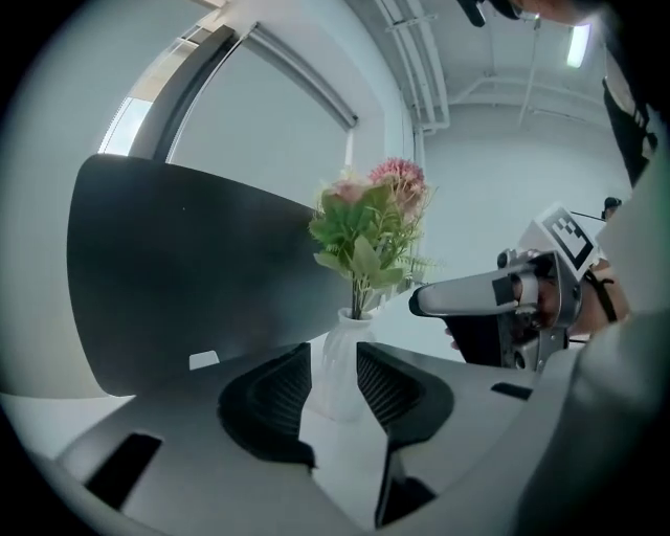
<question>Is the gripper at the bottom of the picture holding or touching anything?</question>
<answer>Its two black ribbed jaws are on either side of the white vase, but I can't tell for certain whether they are touching it.</answer>
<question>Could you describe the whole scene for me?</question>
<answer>A wide, rounded camera view looks past a gripper with black ribbed jaws toward a white vase of pink flowers and green leaves. A large dark panel stands behind it on the left, and on the right a hand holds another device with a black-and-white patterned marker. The room has pale walls, with pipes and a bright light overhead.</answer>
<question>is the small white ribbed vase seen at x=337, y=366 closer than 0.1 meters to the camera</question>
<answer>No.</answer>
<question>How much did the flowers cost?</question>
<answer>I can't tell from the photo.</answer>
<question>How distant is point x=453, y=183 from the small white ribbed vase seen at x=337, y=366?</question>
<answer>I get 2.193 meters.</answer>
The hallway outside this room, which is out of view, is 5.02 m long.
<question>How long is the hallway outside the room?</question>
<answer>The hallway outside the room is 5.02 m long.</answer>
